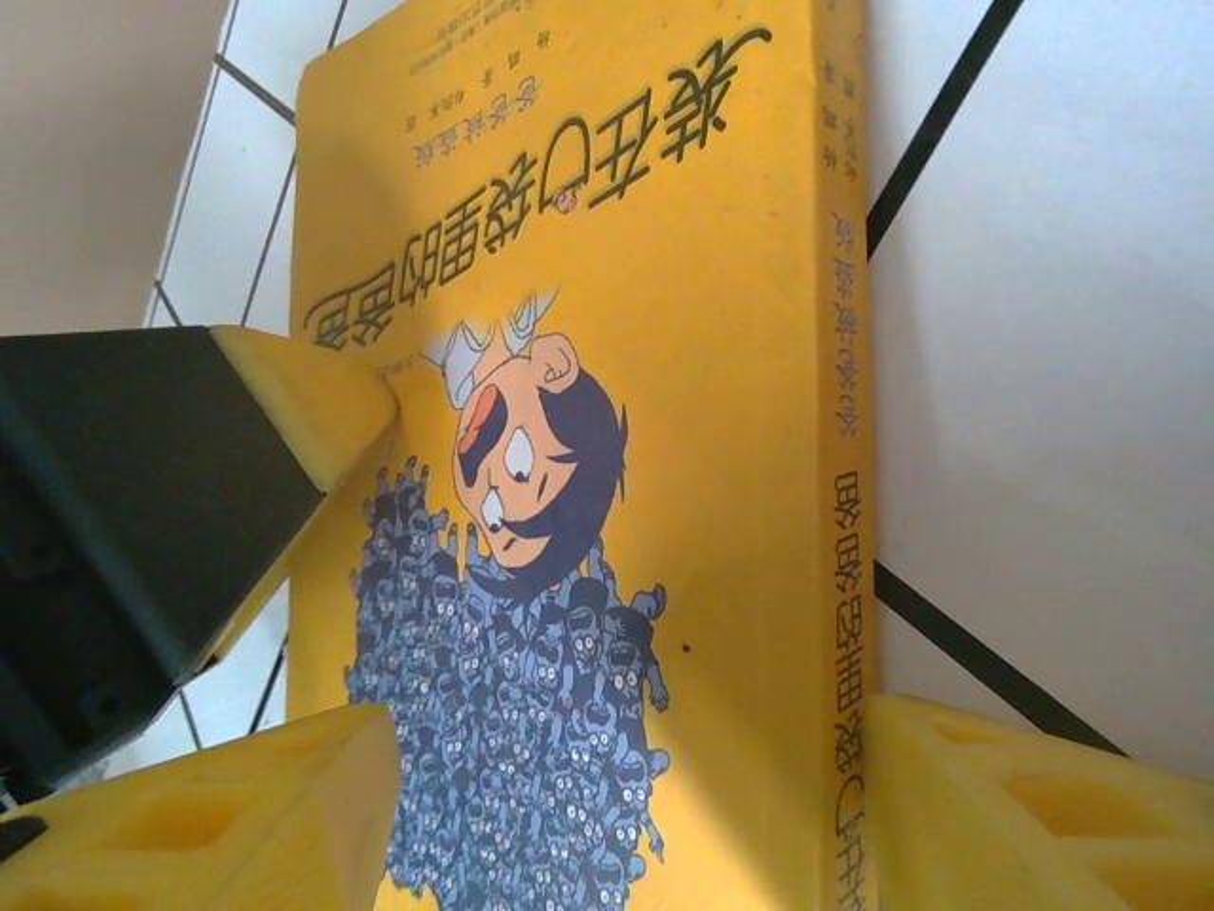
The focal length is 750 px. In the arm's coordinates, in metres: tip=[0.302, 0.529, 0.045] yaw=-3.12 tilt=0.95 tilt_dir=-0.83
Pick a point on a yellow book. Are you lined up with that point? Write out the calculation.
Yellow book: pixel (626, 285)
Spot straight below the gripper: (689, 726)
Gap right in the picture ≈ -0.006 m
Gap up in the picture ≈ 0.065 m
Picture right, in the arm's axes = (cos(yaw), sin(yaw)) = (cos(-3.12), sin(-3.12)) = (-1.000, -0.022)
Picture up, in the arm's axes = (-sin(yaw), cos(yaw)) = (0.022, -1.000)
Move = gap right × picture right + gap up × picture up = -0.006 × (-1.000, -0.022) + 0.065 × (0.022, -1.000) = (0.007, -0.065) m
New position = tip + move = (0.302, 0.529) + (0.007, -0.065) = (0.309, 0.464) m
Length of the move = √(0.007² + (-0.065)²) = 0.065 m
Lined up (within 0.02 m)? 0.065 ≥ 0.02, so no
